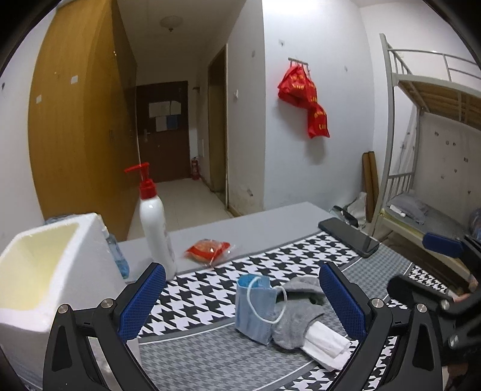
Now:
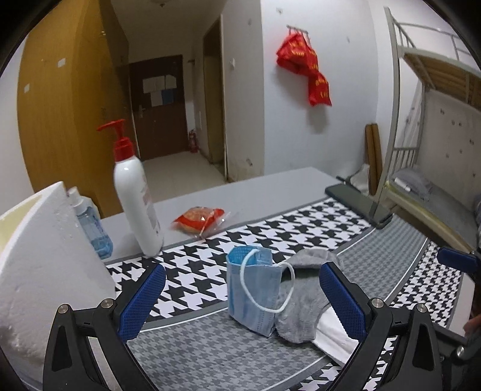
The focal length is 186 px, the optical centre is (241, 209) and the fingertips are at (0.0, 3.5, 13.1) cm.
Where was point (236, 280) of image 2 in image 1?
[243, 298]
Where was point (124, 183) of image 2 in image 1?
[149, 218]
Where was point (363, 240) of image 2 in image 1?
[349, 268]
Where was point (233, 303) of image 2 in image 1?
[239, 317]
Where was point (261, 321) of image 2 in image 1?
[260, 332]
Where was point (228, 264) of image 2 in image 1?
[238, 287]
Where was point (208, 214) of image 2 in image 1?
[216, 246]
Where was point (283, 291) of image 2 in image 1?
[278, 309]
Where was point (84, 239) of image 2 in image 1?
[114, 263]
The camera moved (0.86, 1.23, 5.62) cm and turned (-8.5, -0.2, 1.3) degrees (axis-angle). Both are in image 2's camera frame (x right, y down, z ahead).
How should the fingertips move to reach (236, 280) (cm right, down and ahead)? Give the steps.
Match in image 1: (243, 298)
Lens distortion: too large to triangulate
Depth: about 14.0 cm
Right of the camera: about -0.4 cm
Down from the camera: about 5.6 cm
From the fingertips = (right, down, depth) - fingertips = (-0.4, 5.6, 14.0) - (0.0, 3.5, 13.1) = (-0.4, 2.1, 0.9) cm
Between the fingers? no
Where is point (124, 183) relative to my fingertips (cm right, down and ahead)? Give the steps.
Match in image 1: (149, 218)
Lens distortion: too large to triangulate
Depth: about 19.1 cm
Right of the camera: about -14.2 cm
Down from the camera: about -3.2 cm
From the fingertips = (right, down, depth) - fingertips = (-14.2, -3.2, 19.1) - (0.0, 3.5, 13.1) = (-14.2, -6.7, 6.0) cm
Between the fingers? no
